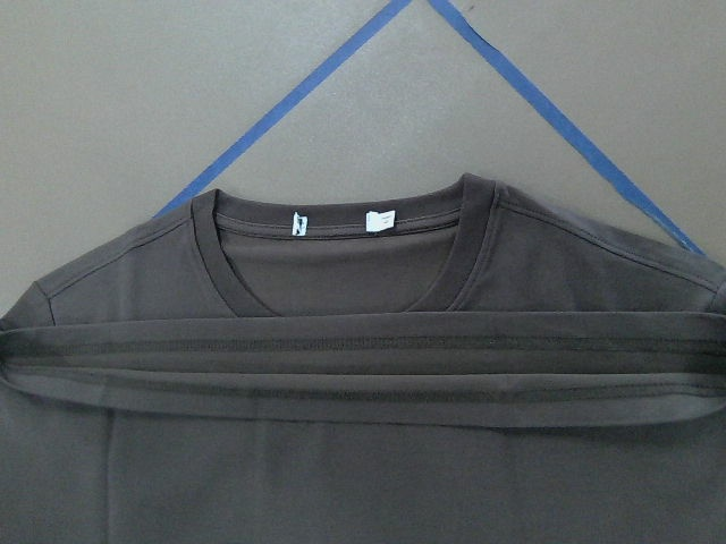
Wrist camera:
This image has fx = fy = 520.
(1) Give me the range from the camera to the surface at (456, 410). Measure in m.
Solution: Somewhere near 0.303 m.
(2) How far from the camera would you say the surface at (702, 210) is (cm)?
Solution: It's about 29.6 cm away.
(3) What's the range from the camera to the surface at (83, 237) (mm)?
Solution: Roughly 377 mm from the viewpoint.
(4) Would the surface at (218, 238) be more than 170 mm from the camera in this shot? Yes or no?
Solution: yes
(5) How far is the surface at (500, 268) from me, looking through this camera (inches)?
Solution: The camera is 12.2 in from the surface at (500, 268).
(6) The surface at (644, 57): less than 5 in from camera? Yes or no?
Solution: no
